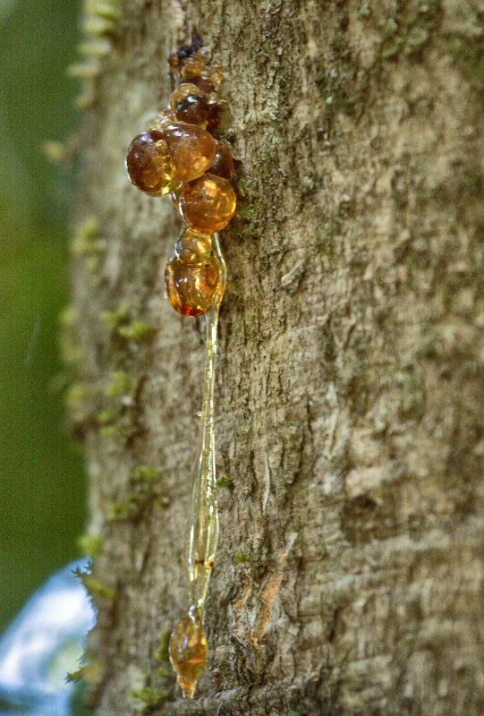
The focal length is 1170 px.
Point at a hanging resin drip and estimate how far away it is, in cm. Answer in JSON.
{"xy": [201, 520], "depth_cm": 21.8}
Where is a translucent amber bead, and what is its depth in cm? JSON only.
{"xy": [189, 651], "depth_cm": 20.7}
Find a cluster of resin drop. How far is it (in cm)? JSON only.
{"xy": [193, 294], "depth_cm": 21.1}
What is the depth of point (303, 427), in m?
0.205
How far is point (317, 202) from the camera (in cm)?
20.7
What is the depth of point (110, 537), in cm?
25.2
